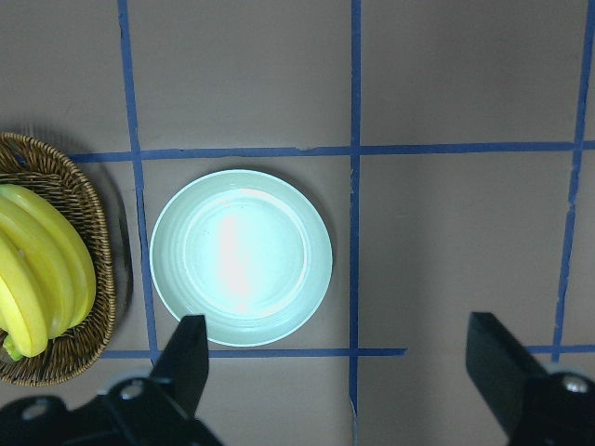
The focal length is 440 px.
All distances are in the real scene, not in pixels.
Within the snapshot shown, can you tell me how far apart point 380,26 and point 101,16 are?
28.5 centimetres

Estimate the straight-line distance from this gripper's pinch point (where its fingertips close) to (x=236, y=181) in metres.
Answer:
0.323

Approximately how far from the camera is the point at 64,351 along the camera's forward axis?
19.51 inches

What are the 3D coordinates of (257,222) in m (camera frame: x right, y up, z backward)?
(-0.052, -0.001, -0.477)

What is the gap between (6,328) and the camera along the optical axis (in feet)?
1.336

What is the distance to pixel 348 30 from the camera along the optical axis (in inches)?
17.46

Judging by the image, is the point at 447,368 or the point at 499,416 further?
the point at 447,368

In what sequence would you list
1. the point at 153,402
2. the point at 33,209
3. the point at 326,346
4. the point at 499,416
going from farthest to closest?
the point at 326,346 > the point at 33,209 > the point at 499,416 > the point at 153,402

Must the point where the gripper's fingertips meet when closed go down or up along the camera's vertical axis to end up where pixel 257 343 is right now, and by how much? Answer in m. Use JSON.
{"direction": "down", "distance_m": 0.099}

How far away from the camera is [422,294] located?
0.500m

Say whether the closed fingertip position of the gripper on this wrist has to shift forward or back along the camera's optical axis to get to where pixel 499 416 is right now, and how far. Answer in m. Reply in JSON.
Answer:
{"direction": "back", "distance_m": 0.038}

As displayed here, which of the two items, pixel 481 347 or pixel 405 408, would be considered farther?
pixel 405 408

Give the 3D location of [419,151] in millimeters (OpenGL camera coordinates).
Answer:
(123, 75, -467)

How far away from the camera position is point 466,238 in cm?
48.6

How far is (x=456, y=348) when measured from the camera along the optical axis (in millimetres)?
513

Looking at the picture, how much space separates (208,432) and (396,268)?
1.421 ft

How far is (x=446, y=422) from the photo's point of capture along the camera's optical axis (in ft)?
1.750

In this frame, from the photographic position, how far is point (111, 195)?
481 millimetres

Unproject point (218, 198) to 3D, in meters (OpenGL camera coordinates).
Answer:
(-0.094, 0.025, -0.470)

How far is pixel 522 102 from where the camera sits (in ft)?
1.497

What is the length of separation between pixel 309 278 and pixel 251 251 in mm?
71

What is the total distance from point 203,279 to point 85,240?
13.3 centimetres

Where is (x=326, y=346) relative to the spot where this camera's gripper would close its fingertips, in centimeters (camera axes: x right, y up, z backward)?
(1.4, -10.9, -35.5)

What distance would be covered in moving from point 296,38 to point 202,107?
0.121 meters

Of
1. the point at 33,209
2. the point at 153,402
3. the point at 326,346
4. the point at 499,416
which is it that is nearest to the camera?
the point at 153,402

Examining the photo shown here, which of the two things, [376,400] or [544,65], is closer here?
[544,65]

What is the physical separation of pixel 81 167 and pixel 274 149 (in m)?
0.213
